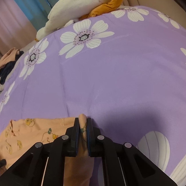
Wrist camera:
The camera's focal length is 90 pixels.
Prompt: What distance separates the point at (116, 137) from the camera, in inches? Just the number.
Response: 3.6

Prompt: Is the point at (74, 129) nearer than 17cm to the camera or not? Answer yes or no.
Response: yes

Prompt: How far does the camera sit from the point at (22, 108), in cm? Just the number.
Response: 19.6

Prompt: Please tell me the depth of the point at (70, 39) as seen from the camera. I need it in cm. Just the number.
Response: 33.0

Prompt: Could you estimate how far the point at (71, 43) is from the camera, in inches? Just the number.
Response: 12.5

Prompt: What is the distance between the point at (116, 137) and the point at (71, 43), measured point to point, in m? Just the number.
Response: 0.360

